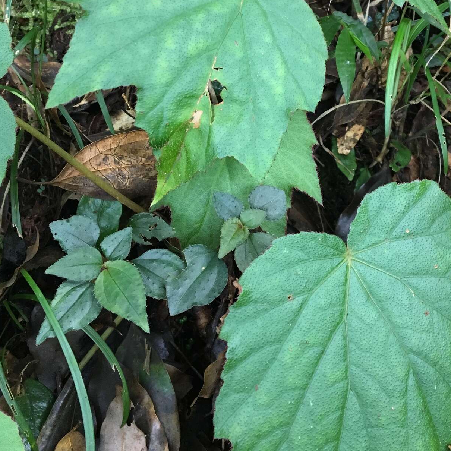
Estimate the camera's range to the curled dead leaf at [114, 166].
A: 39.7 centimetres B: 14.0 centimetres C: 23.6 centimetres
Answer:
A
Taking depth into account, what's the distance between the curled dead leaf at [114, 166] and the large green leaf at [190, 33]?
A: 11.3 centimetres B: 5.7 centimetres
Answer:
A
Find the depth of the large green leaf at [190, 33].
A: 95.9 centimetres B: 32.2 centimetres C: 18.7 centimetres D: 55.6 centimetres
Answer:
B
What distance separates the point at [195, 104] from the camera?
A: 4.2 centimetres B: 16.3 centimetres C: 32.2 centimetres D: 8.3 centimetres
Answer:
C
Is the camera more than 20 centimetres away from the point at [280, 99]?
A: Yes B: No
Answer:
A
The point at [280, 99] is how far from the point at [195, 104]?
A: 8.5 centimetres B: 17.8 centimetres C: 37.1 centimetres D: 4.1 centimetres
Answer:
D
